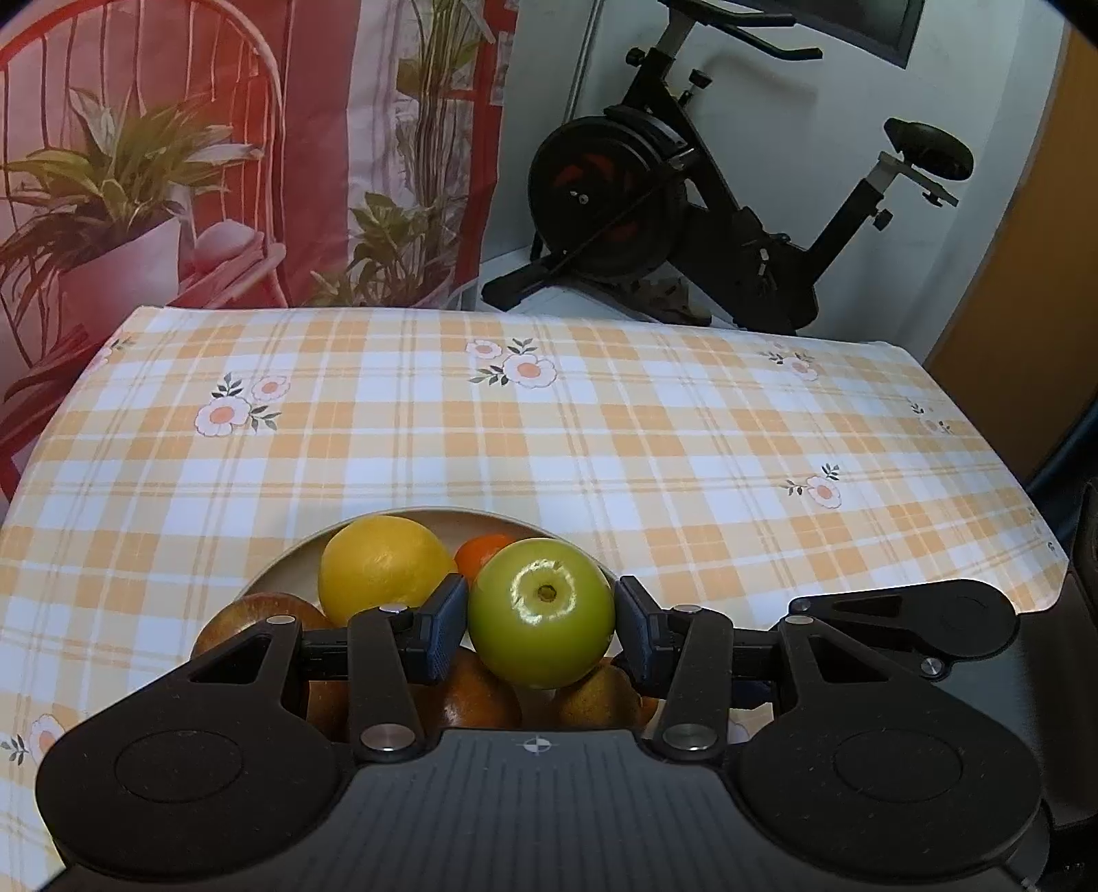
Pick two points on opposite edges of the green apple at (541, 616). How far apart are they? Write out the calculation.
True span ~ 4.5 cm
Edges: (541, 538), (541, 688)
Span in pixels = 688 - 538 = 150 px
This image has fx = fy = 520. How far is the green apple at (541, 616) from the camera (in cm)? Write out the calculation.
Depth = focal length * true span / span in pixels = 520 * 4.5 / 150 = 15.6 cm
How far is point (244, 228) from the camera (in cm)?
46.6
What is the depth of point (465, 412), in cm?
32.4
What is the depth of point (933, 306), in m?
1.057
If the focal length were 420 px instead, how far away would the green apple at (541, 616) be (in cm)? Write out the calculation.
Depth = focal length * true span / span in pixels = 420 * 4.5 / 150 = 12.6 cm
